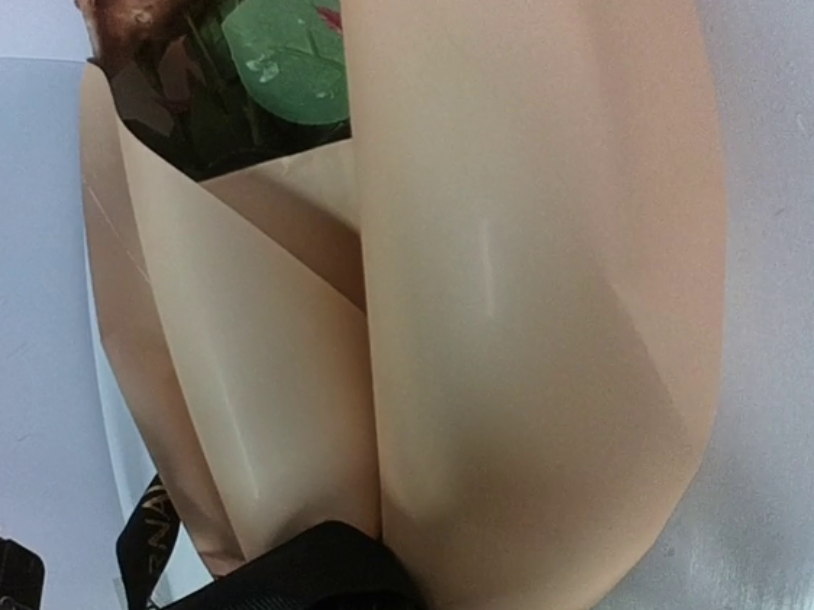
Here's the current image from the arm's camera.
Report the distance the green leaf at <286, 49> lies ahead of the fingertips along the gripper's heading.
6.0 cm
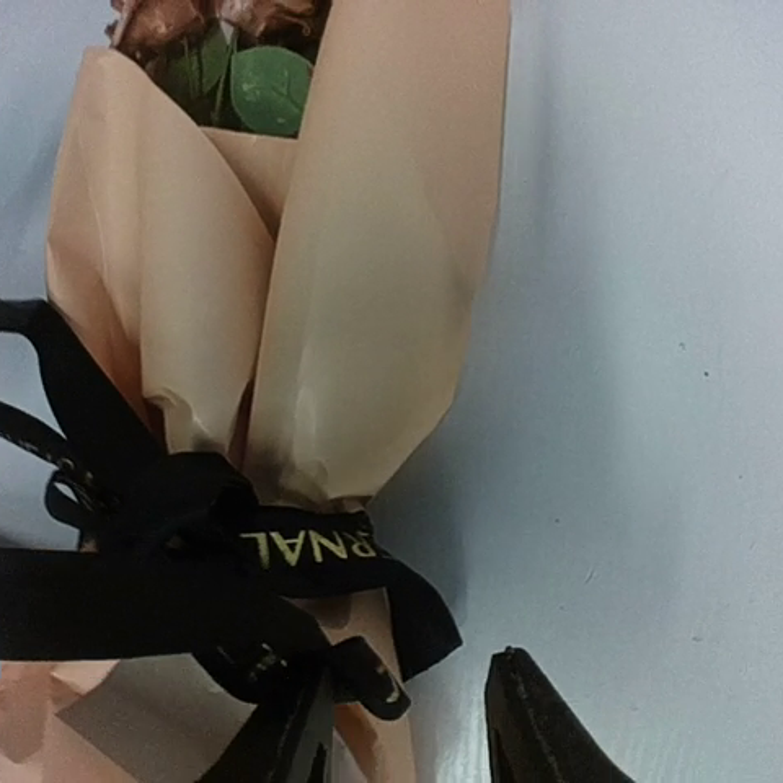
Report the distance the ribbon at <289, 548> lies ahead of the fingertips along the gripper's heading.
3.4 cm
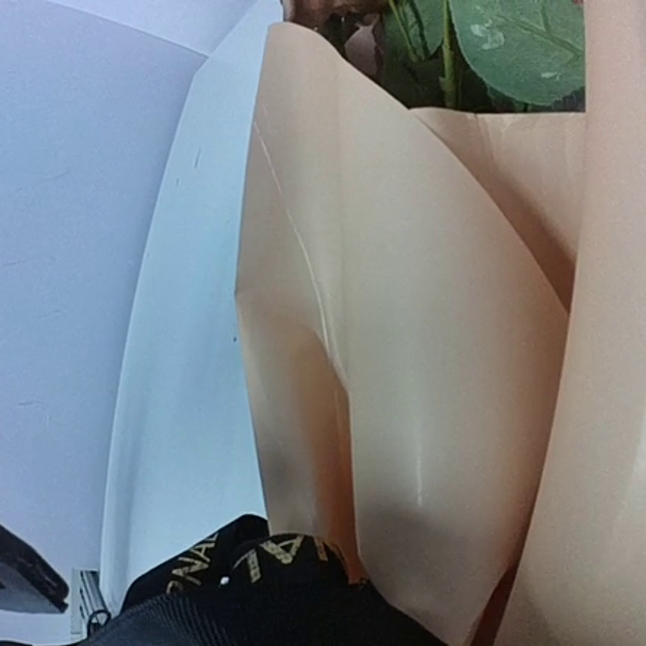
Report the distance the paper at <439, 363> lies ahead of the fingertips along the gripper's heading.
1.1 cm
